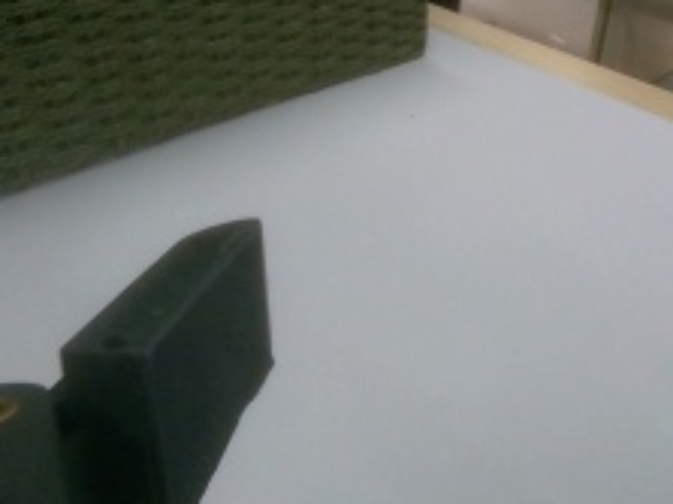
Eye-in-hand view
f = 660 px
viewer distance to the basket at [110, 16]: 372 millimeters
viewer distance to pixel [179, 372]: 76 millimeters
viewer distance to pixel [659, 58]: 2037 millimeters
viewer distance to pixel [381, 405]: 262 millimeters
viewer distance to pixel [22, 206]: 379 millimeters
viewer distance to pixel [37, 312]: 314 millimeters
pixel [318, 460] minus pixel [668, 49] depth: -1806 millimeters
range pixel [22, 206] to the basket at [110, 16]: 112 millimeters
